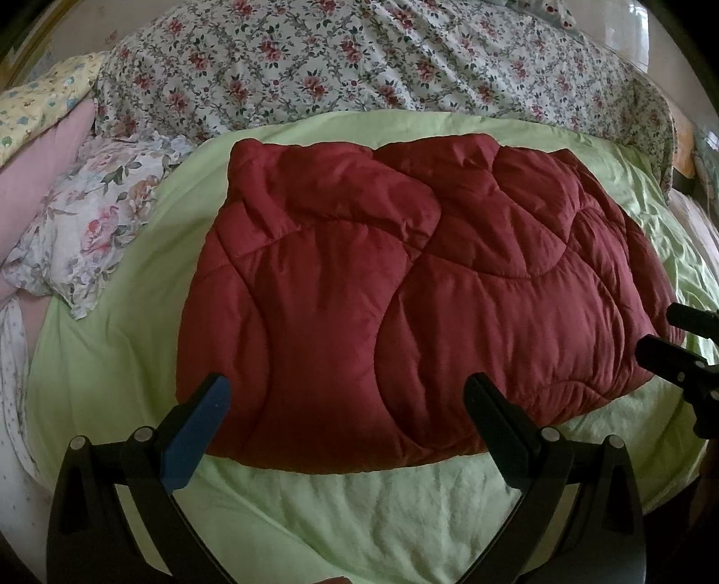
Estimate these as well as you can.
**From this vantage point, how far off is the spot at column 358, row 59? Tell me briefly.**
Measured from the camera, the spot at column 358, row 59 is 371 millimeters away.

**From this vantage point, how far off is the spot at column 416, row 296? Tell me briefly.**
Measured from the camera, the spot at column 416, row 296 is 163 millimeters away.

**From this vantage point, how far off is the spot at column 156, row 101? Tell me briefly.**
Measured from the camera, the spot at column 156, row 101 is 353 millimeters away.

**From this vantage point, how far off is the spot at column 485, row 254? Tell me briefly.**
Measured from the camera, the spot at column 485, row 254 is 170 millimeters away.

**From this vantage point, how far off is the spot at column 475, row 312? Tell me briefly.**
Measured from the camera, the spot at column 475, row 312 is 151 millimeters away.

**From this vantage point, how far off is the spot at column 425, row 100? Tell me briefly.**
Measured from the camera, the spot at column 425, row 100 is 452 millimeters away.

